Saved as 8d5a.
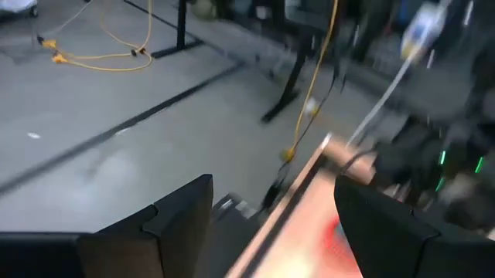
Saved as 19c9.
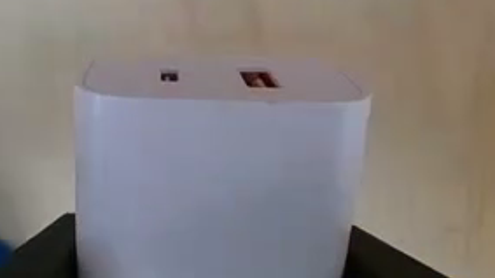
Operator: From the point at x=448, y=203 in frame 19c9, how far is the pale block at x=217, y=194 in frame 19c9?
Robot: Roughly 0.3 feet.
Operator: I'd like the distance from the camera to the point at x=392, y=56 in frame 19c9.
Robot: 0.4 feet, roughly.
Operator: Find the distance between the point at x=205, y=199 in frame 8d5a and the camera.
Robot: 0.3 feet.
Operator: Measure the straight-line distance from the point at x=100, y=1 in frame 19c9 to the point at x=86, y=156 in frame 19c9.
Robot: Estimated: 0.2 feet.
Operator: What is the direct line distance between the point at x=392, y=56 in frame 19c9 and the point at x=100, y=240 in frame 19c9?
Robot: The distance is about 0.3 feet.
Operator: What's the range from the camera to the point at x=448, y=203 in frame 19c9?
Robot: Its depth is about 0.5 feet.
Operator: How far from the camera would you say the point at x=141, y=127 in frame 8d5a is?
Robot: It's 6.2 feet away.
